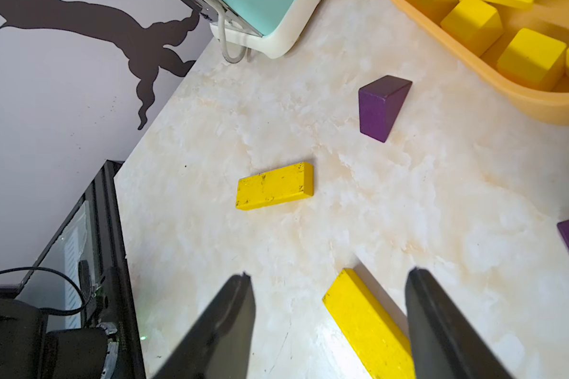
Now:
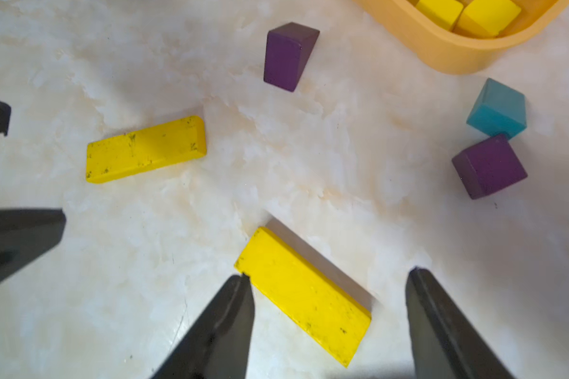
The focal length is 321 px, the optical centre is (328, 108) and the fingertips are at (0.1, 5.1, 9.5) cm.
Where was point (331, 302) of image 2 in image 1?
[400, 362]
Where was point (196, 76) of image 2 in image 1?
[310, 127]
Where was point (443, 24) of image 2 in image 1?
[532, 75]
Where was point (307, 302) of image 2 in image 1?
[378, 354]
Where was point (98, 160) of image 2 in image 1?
[243, 193]
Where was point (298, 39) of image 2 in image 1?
[383, 95]
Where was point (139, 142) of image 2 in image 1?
[267, 181]
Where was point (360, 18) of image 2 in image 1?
[454, 66]
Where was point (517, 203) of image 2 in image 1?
out of view
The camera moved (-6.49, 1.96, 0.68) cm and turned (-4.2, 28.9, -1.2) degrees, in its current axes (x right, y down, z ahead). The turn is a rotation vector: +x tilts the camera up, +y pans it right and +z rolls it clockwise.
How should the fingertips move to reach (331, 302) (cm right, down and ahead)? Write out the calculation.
Same point in image 1: (400, 362)
Lens distortion: small
With the camera's turn undone = (400, 362) rotated by (4.2, -28.9, 1.2) degrees = (230, 330)
Disparity in x = 230 − 331 = -101 px
Pixels from centre = 230 − 328 = -98 px
Depth = (focal length × move right − pixels from centre × move ahead) / disparity = (321 × (-6.49) − (-98) × 0.68) / (-101) = (-2083.29 − (-66.64)) / (-101) = -2016.65 / (-101) = 20.0 cm
Right of the camera ≈ 0.2 cm
Down from the camera ≈ 11.4 cm
From the fingertips = (right, down, depth) − fingertips = (0.2, 11.4, 20.0) − (0.1, 5.1, 9.5) = (0.1, 6.3, 10.5) cm
Between the fingers? no
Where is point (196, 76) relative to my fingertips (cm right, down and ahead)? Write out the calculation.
Same point in image 1: (310, 127)
Lens distortion: small
With the camera's turn undone = (310, 127) rotated by (4.2, -28.9, 1.2) degrees = (126, 102)
Disparity in x = 126 − 196 = -70 px
Pixels from centre = 126 − 328 = -202 px
Depth = (focal length × move right − pixels from centre × move ahead) / disparity = (321 × (-6.49) − (-202) × 0.68) / (-70) = (-2083.29 − (-137.36)) / (-70) = -1945.93 / (-70) = 27.8 cm
Right of the camera ≈ -11.4 cm
Down from the camera ≈ -2.6 cm
From the fingertips = (right, down, depth) − fingertips = (-11.4, -2.6, 27.8) − (0.1, 5.1, 9.5) = (-11.5, -7.7, 18.3) cm
Between the fingers? no
